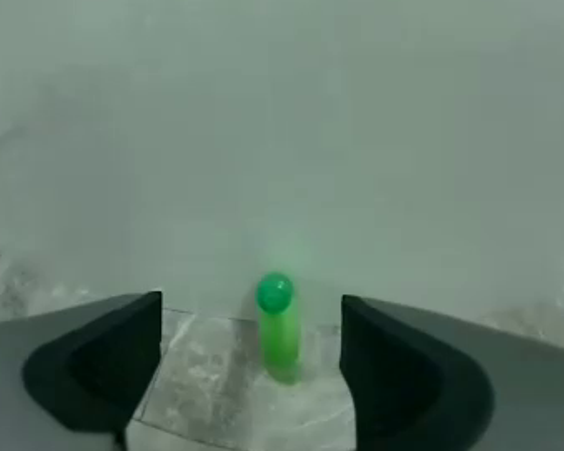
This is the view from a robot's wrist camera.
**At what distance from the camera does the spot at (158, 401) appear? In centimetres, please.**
34.4

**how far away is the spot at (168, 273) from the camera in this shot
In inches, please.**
14.4

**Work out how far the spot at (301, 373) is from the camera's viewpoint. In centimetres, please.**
38.1

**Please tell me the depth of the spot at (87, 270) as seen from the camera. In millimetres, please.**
408

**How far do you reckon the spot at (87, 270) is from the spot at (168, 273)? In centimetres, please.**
20.5

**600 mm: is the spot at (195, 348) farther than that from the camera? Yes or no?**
No

